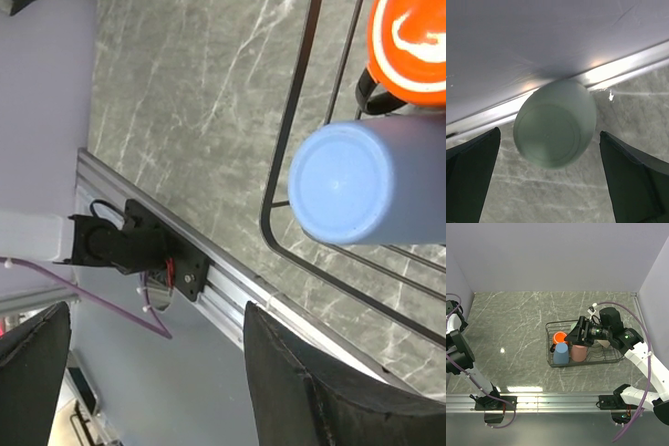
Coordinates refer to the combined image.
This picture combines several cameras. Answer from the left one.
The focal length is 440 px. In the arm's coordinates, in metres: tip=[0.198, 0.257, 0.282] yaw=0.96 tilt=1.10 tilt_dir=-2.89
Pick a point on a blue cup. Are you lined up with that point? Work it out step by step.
Blue cup: at (394, 199)
Where the gripper would land, going straight down: (421, 245)
Error right in the image ≈ 0.013 m, ignoring height (the point only appears left of the landing spot because of the viewpoint)
Error up in the image ≈ 0.031 m
Image right, in the arm's axes = (cos(yaw), sin(yaw)) = (cos(0.96), sin(0.96)) = (0.574, 0.819)
Image up, in the arm's axes = (-sin(yaw), cos(yaw)) = (-0.819, 0.574)
Move = error right · image right + error up · image up = 0.013 · (0.574, 0.819) + 0.031 · (-0.819, 0.574) = (-0.018, 0.028) m
New position = tip + move = (0.198, 0.257) + (-0.018, 0.028) = (0.180, 0.285) m
Length of the move = √((-0.018)² + 0.028²) = 0.033 m
Lined up (within 0.02 m)? 0.033 ≥ 0.02, so no
